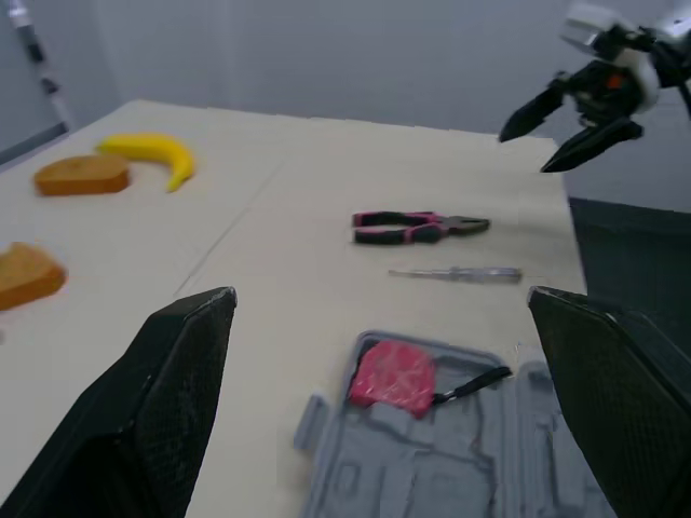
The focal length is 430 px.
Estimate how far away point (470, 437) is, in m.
0.292
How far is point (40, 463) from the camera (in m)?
0.053
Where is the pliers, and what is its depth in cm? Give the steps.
Position in the image: (428, 227)
Opposite edges: (356, 228), (487, 228)
Size in the image = 487 − 356 = 131 px
Physical size ≈ 15.0 cm
Depth = focal length × physical size / size in the image = 430 × 15.0 / 131 = 49.2 cm
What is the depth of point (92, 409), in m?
0.057
